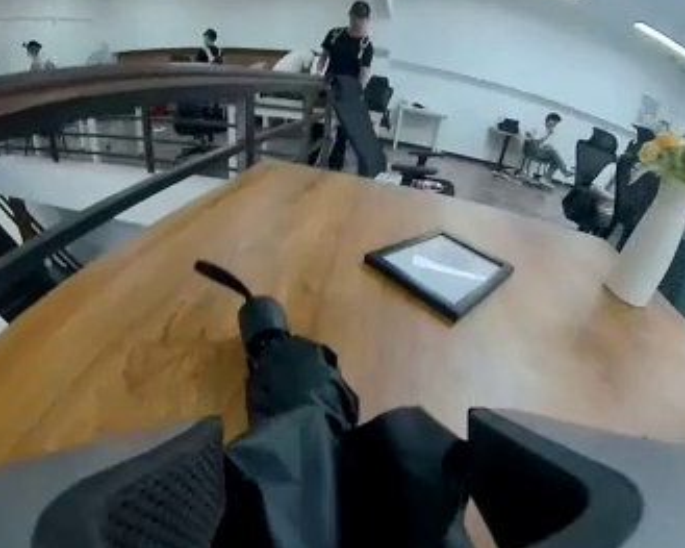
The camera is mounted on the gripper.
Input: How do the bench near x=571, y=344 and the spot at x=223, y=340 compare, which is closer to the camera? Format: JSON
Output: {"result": "spot at x=223, y=340"}
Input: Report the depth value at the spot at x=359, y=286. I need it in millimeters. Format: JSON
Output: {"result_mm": 386}
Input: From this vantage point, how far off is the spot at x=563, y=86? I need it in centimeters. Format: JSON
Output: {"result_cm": 435.7}
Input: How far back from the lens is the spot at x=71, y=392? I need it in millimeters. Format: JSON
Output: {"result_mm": 199}
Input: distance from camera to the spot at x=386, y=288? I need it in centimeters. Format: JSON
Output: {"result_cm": 39.1}
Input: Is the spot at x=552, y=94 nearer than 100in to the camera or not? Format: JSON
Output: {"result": false}
